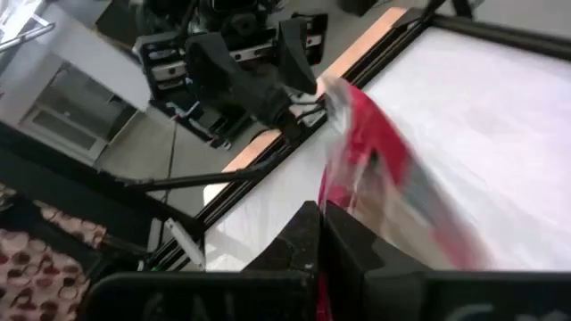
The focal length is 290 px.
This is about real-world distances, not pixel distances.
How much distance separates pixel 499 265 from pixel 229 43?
36.6 centimetres

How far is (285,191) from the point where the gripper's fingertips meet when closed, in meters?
0.52

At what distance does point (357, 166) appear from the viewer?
109mm

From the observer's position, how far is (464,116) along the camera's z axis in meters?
0.44

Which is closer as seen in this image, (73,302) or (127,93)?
(73,302)

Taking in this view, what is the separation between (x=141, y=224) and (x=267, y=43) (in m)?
3.26

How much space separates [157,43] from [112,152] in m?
5.92

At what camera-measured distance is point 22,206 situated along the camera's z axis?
66.5 centimetres

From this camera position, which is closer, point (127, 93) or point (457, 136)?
point (457, 136)

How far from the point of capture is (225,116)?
2.81 m

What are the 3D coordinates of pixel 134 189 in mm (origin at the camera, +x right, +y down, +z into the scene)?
(-336, 60, 635)

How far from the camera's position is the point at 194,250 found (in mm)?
693

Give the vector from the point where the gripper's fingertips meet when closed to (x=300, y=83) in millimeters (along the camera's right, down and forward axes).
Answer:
(1, -86, 138)

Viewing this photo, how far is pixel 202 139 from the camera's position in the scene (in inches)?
114.45

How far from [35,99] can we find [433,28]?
17.889 ft

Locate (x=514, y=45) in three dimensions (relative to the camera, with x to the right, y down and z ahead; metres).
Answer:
(0.354, -0.182, 0.443)

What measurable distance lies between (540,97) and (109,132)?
5.50 metres

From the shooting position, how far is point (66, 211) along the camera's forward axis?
98.67 inches

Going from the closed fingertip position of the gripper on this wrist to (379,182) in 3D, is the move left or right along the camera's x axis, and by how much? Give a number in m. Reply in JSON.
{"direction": "right", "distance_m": 0.026}

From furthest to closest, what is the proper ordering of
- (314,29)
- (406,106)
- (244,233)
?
1. (244,233)
2. (406,106)
3. (314,29)

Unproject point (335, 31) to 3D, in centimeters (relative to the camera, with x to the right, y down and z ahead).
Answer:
(47.8, -128.3, 282.6)

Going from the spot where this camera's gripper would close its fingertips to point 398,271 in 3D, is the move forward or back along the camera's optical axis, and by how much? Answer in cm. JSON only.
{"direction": "back", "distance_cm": 5.2}

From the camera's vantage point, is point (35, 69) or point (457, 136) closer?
point (457, 136)

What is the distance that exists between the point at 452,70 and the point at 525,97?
0.13 metres

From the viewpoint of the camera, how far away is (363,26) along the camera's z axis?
8.258ft

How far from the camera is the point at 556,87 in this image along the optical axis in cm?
37.3

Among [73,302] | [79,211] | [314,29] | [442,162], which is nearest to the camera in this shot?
[314,29]
